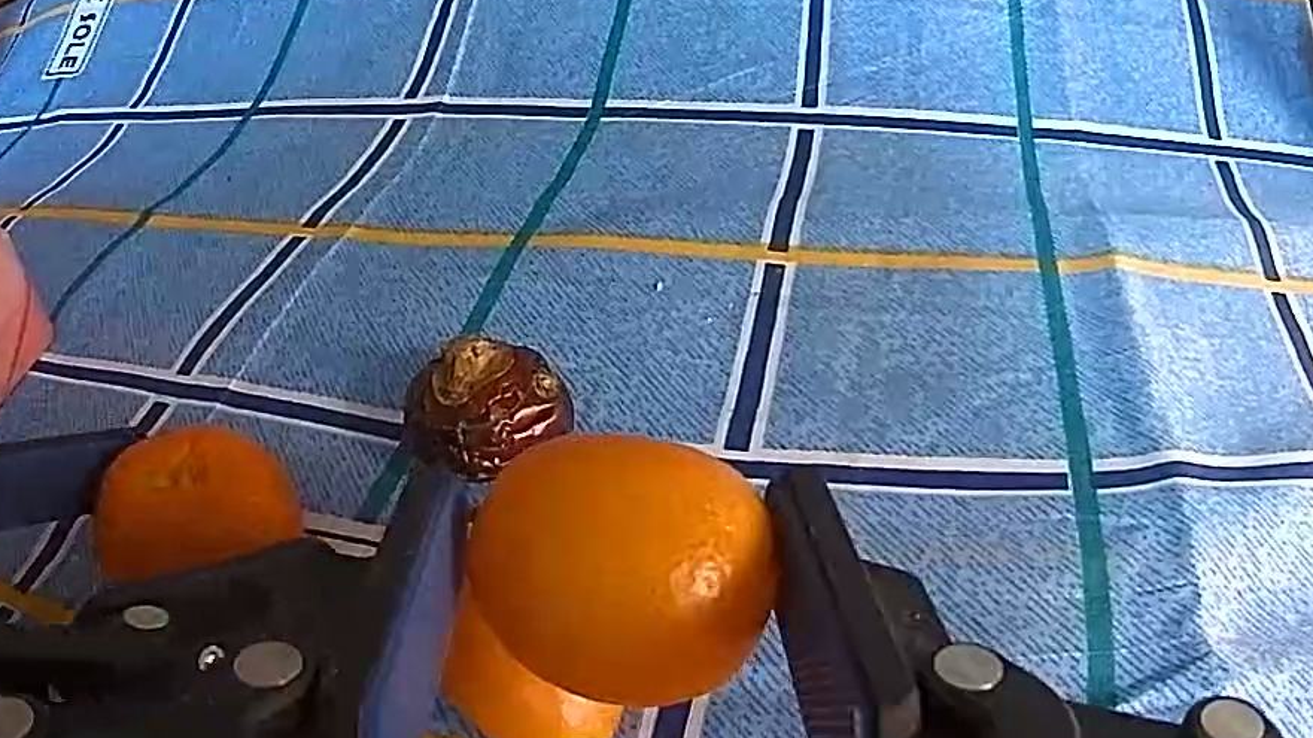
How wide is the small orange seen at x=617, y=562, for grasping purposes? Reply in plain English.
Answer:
Just about 3.7 cm.
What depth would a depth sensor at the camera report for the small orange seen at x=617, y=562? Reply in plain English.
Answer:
Roughly 10.0 cm from the viewpoint.
